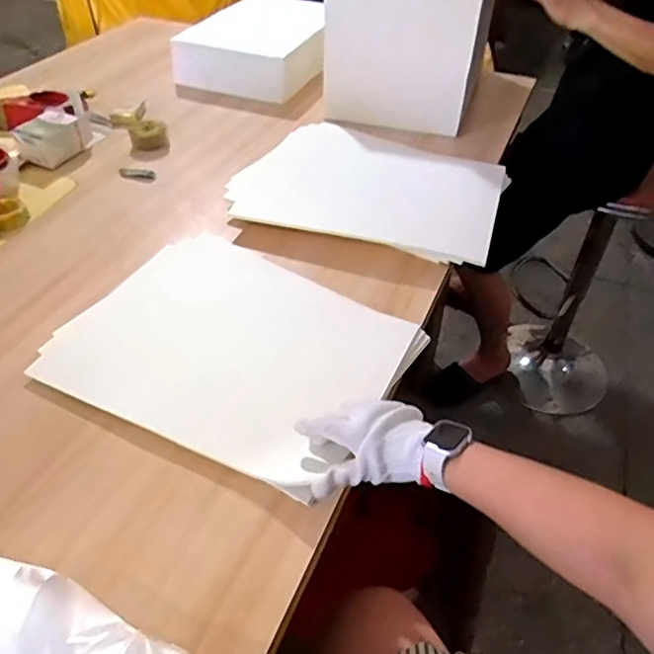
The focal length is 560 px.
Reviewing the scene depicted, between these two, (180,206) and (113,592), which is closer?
(113,592)

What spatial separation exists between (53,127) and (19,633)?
0.918m

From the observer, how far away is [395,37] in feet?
3.667

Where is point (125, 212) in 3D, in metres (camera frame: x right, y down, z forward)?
(-0.365, -0.207, 1.025)

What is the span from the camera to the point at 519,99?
1420 millimetres

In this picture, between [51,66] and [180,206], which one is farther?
[51,66]

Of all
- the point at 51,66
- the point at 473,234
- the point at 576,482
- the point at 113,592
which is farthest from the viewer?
the point at 51,66

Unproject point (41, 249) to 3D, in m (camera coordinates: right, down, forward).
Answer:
(-0.468, -0.127, 0.926)

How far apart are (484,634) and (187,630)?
3.458ft

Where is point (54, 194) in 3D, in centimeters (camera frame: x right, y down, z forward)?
(-50.5, -24.6, 104.7)

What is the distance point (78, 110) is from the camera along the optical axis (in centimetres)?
124.3

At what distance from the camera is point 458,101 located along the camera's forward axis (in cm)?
119.9

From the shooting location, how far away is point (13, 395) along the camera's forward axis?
70.2 centimetres

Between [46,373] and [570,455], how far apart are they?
5.060ft

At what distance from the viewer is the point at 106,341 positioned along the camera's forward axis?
0.740m

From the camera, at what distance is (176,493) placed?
602 mm

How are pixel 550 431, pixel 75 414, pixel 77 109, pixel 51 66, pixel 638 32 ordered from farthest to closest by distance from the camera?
pixel 550 431 → pixel 51 66 → pixel 77 109 → pixel 638 32 → pixel 75 414

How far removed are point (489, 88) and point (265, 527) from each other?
1239 millimetres

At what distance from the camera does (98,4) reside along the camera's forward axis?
2382 mm

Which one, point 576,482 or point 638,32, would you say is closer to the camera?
point 576,482

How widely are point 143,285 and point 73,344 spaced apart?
0.130 metres

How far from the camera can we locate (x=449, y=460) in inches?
20.12

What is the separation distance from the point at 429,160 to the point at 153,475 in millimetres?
753
